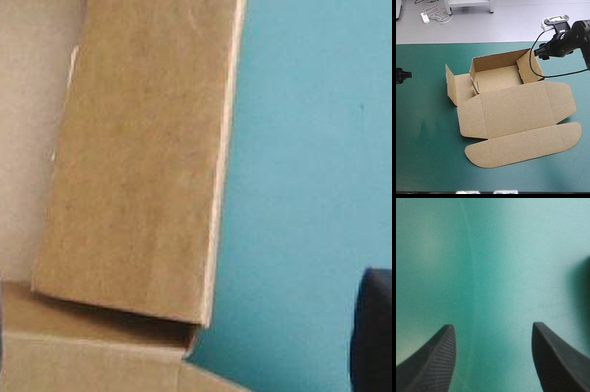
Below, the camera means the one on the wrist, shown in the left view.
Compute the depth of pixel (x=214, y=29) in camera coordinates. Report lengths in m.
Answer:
Approximately 0.26 metres
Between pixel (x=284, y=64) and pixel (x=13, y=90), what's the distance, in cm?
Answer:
Approximately 14 centimetres
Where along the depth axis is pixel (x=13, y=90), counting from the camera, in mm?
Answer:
Approximately 363 millimetres
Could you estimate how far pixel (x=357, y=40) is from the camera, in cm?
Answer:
Approximately 37 centimetres
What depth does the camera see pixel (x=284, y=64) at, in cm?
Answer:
Approximately 37 centimetres
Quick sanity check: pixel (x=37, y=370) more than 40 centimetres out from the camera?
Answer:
No
